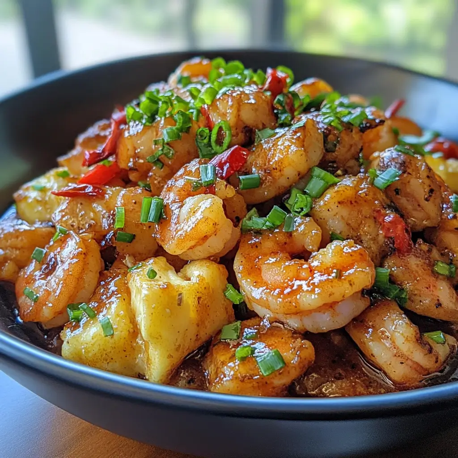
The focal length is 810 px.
the sliced scallion at <225, 138> z distance from camera - 33.0 centimeters.
the cooked shrimp at <303, 280> depth estimate - 28.9 centimeters.
camera range to the spot at pixel <108, 323> - 29.7 centimeters.
d(the sliced scallion at <225, 138>, the cooked shrimp at <303, 280>) - 7.4 centimeters.
camera-to-red chili pepper at <108, 143> distance - 35.9 centimeters.
